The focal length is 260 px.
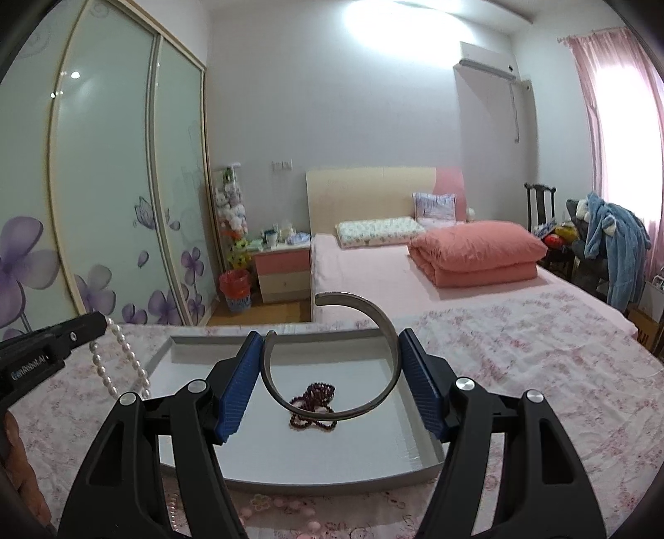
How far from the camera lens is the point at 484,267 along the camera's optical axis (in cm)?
107.6

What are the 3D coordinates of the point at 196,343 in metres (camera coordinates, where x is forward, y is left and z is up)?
(0.328, 0.199, -0.110)

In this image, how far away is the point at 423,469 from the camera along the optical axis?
0.446 feet

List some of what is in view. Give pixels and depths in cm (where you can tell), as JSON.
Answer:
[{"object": "dark red beaded bracelet", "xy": [313, 404]}, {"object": "gray tray", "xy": [419, 471], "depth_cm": 13.6}, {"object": "floral cloth", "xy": [540, 373], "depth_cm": 22.6}, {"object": "open silver cuff bangle", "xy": [332, 353]}]

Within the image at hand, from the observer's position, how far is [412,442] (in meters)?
0.190

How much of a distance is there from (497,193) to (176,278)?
9.955 feet

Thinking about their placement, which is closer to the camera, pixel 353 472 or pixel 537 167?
pixel 353 472

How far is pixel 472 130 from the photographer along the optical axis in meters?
2.036

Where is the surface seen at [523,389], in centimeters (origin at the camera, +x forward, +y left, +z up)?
(21.5, -22.8, -14.3)

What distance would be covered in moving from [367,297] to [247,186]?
1.583 metres

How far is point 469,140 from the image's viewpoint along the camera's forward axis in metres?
2.070

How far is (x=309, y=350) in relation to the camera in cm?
32.8

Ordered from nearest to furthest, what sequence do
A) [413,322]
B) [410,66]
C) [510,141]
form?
1. [413,322]
2. [410,66]
3. [510,141]

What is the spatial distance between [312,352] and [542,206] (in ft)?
8.808

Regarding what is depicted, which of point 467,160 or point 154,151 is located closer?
point 154,151

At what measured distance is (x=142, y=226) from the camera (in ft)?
3.764

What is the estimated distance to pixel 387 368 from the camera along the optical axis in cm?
29.5

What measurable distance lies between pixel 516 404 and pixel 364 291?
1151mm
